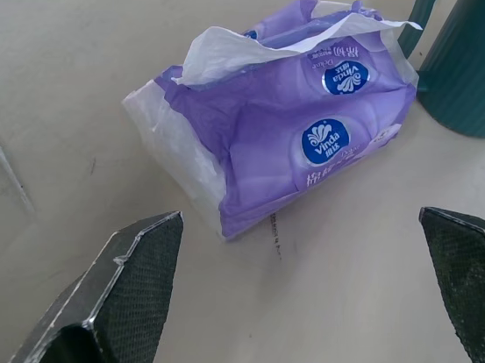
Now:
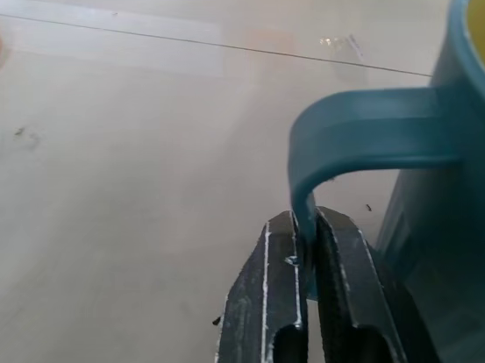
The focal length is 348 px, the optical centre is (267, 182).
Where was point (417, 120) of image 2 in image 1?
out of view
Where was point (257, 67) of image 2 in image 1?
out of view
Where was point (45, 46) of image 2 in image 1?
out of view
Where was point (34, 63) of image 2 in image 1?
out of view
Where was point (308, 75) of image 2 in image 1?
out of view
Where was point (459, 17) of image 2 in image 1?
out of view
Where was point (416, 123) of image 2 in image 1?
out of view
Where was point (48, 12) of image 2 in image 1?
out of view
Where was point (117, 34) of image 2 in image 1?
out of view
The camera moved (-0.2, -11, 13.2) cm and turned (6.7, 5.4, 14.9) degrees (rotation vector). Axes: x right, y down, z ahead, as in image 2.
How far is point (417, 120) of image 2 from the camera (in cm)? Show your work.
In image 1: out of view, so can't triangulate
Estimated depth ≈ 6.5 cm
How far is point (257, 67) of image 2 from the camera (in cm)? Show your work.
In image 1: out of view, so can't triangulate
Estimated depth ≈ 20.5 cm
